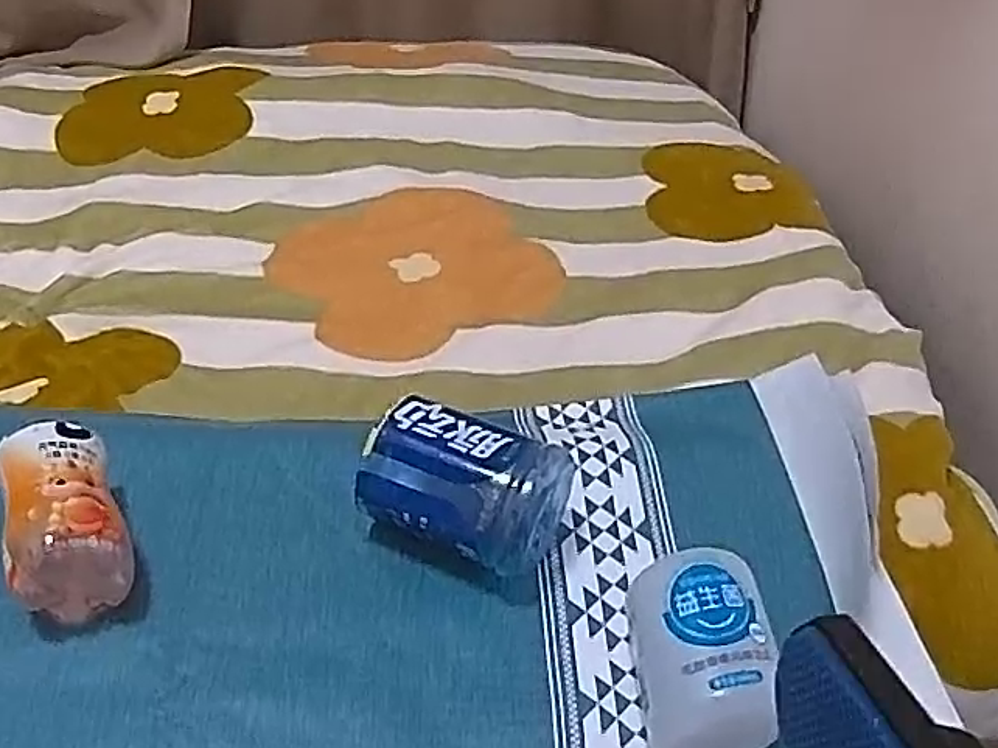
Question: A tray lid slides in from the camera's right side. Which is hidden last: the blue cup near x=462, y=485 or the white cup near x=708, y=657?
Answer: The blue cup.

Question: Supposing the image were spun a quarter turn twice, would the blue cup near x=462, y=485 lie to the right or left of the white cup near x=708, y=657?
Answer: Right.

